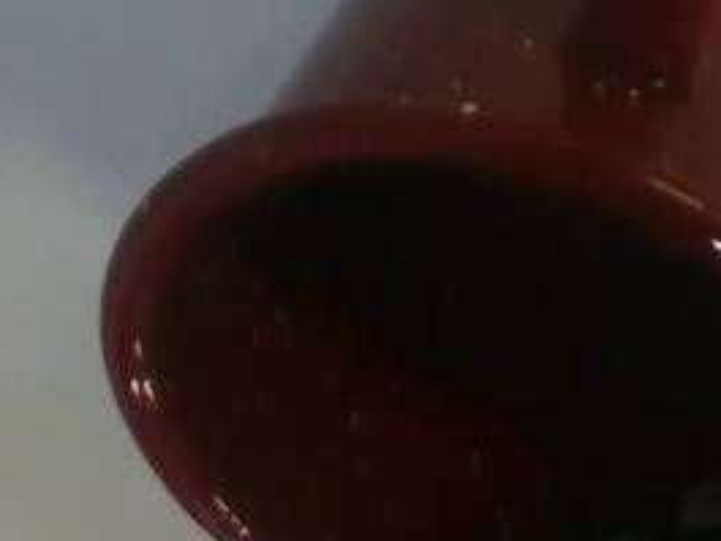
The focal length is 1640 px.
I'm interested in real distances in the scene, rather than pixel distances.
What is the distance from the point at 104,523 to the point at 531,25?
8.59 inches

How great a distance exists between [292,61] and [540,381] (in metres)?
0.080

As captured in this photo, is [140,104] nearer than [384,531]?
No

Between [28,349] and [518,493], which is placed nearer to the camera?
[518,493]

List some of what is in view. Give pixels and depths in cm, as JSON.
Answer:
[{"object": "red mug", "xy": [504, 335], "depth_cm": 23.2}]

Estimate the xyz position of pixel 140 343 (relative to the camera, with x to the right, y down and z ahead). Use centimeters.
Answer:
(-2.3, 0.8, 18.2)

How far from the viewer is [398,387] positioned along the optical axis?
229 millimetres

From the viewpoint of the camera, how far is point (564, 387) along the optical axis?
0.753 feet

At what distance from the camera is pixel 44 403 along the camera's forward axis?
13.16 inches

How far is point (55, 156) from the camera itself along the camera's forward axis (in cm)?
29.8

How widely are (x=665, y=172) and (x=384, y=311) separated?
0.088 m

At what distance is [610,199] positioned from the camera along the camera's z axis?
147 mm

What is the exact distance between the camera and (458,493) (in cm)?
22.4

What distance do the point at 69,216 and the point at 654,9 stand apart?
0.173 metres

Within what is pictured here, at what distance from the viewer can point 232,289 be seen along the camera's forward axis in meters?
0.206

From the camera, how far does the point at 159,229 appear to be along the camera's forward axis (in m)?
0.170

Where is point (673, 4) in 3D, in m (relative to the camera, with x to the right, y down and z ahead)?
(0.029, -0.025, 0.152)

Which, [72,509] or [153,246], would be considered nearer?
[153,246]
